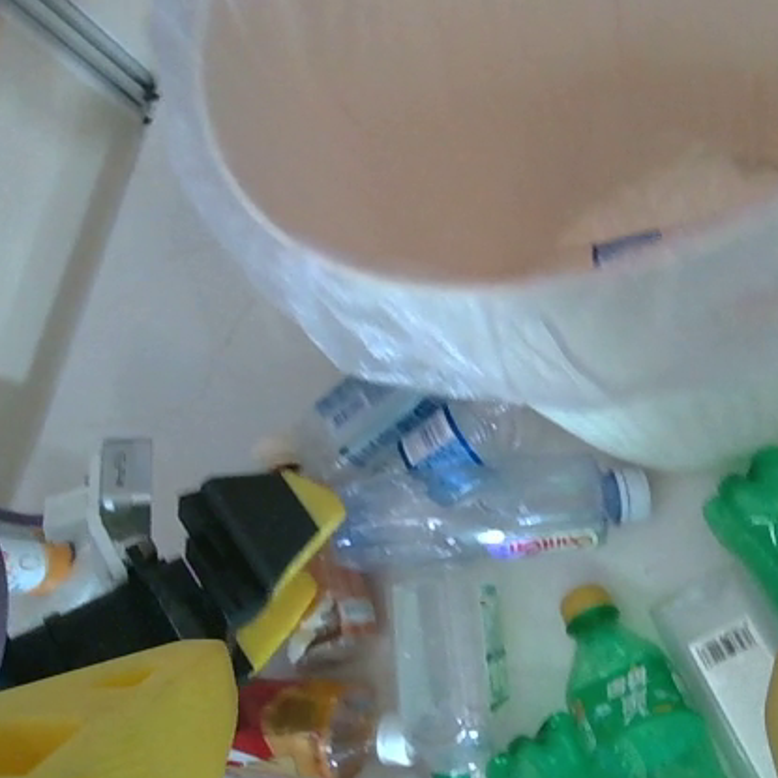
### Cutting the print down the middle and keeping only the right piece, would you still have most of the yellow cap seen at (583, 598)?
yes

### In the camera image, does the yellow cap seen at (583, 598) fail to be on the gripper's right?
no

